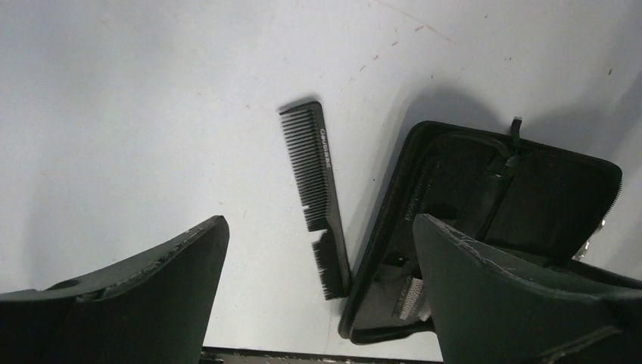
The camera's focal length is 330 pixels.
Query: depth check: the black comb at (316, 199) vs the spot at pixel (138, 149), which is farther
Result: The black comb at (316, 199).
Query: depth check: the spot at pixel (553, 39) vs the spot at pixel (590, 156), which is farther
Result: The spot at pixel (590, 156).
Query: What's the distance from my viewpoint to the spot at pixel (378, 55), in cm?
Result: Around 21.6 cm.
